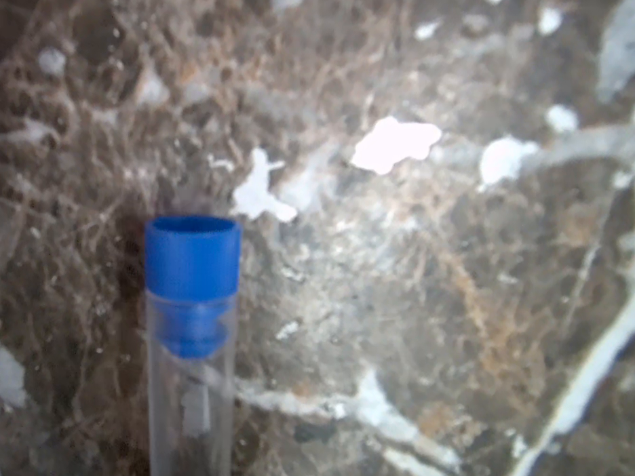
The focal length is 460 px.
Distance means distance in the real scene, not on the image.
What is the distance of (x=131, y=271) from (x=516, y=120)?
0.072 meters

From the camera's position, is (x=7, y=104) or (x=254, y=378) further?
(x=254, y=378)

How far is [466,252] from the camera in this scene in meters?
0.096

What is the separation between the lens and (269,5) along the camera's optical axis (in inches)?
3.00

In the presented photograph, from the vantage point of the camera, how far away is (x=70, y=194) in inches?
2.82

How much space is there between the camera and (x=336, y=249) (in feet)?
0.291

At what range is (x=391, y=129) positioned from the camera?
0.087 meters

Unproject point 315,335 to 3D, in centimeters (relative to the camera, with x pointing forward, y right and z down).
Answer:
(9.1, -0.1, 1.8)

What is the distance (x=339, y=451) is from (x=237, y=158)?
0.060 metres

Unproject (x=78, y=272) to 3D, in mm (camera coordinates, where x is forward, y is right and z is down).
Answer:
(74, -43, 6)

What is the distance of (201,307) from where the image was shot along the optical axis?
0.246 feet

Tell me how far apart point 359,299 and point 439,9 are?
4.8 cm

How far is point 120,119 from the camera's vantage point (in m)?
0.072

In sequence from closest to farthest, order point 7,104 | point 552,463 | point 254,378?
point 7,104 < point 254,378 < point 552,463

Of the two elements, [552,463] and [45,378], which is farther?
[552,463]

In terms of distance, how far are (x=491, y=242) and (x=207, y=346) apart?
0.056 meters

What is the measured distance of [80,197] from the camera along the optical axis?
0.072 meters

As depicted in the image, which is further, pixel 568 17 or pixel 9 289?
pixel 568 17

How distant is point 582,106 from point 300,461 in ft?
0.262

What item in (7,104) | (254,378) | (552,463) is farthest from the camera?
(552,463)

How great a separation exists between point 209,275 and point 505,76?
0.059 m

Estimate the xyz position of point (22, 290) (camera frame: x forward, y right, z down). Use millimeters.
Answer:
(72, -53, 9)

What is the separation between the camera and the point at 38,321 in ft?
0.242
